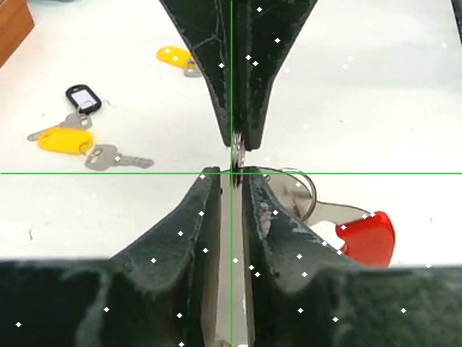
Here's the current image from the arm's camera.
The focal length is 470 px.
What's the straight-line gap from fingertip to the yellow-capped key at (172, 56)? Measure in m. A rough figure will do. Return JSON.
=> {"result_m": 0.32}
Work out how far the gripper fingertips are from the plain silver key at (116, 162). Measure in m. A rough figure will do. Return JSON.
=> {"result_m": 0.23}
